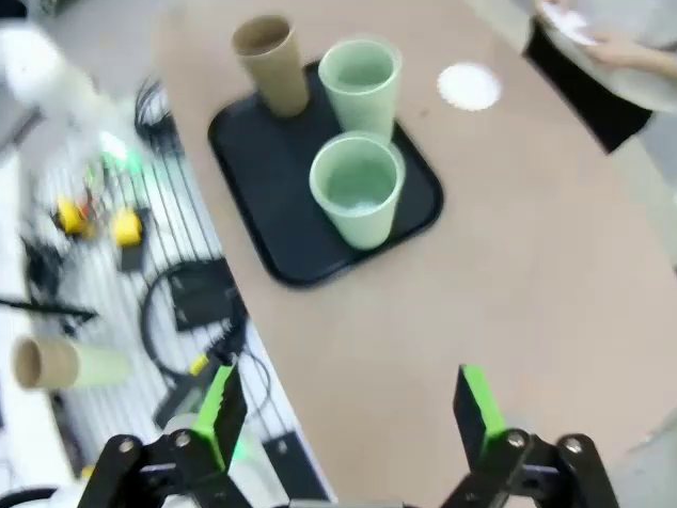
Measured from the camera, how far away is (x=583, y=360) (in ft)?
1.42

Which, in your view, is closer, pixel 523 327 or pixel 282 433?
pixel 523 327

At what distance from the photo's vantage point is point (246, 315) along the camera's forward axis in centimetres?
63.6

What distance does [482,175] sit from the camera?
1.684 ft

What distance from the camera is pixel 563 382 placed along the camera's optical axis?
0.43m

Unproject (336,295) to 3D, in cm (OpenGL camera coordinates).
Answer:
(-0.2, -5.3, -49.5)

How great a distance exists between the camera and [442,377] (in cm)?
45.4

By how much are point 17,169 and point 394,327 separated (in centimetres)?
103.0

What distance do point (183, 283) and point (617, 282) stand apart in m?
0.72

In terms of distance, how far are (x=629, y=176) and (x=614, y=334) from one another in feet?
4.53

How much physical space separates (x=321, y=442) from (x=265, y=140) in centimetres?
43.8

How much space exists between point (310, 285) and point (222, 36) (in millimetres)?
528

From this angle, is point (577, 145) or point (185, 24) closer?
point (577, 145)

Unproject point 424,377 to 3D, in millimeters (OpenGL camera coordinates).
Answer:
(107, -153, -457)

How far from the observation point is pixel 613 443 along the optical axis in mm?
397

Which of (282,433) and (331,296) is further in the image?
(282,433)

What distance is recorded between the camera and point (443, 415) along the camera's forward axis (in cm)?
44.2

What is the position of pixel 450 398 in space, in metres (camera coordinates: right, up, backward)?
(0.140, -0.180, -0.446)

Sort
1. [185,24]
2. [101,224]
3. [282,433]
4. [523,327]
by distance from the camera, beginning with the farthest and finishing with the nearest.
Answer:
[101,224] > [185,24] > [282,433] > [523,327]

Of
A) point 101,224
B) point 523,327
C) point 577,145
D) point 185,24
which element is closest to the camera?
point 523,327

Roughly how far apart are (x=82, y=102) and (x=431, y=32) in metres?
0.66

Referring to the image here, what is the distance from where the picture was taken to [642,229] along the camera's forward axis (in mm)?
465

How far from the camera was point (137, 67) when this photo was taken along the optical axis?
182.7 cm
